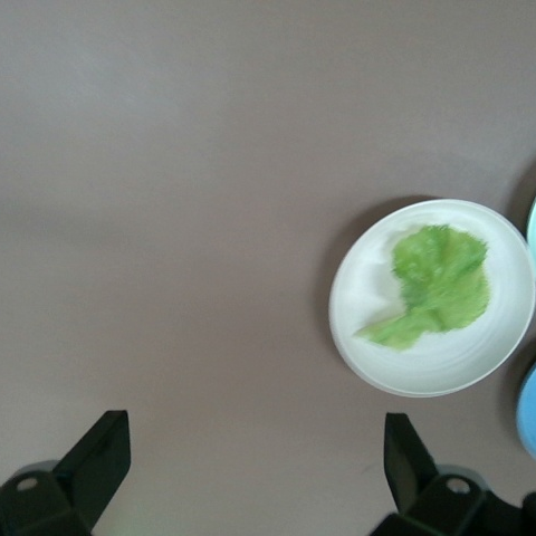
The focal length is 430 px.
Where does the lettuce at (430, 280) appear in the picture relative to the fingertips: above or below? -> above
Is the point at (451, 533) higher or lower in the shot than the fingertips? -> lower
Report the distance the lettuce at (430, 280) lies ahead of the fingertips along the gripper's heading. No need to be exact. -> 31 centimetres
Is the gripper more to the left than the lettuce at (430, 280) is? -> yes
